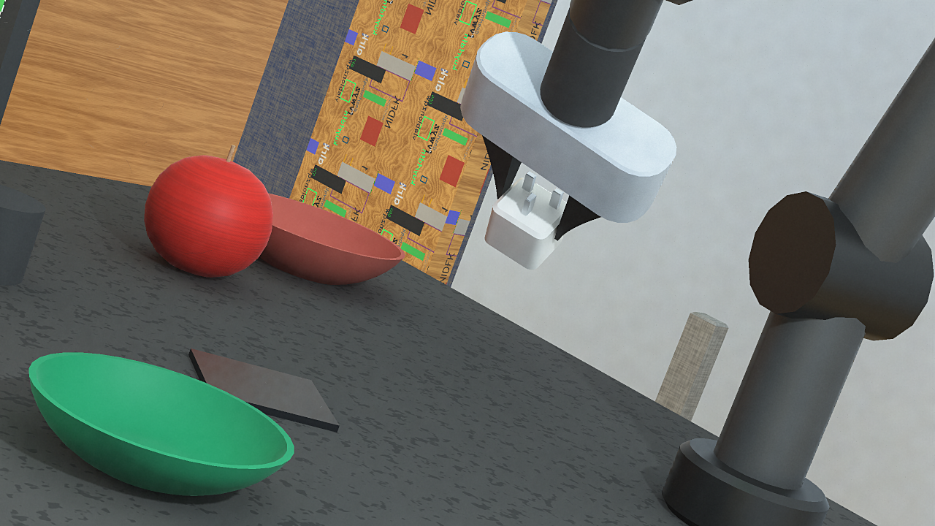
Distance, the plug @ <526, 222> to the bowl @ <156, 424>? Straight line: 46.5 cm.
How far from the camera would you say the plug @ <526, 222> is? Around 117.3 cm.
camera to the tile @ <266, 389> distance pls 87.2 cm from the camera.
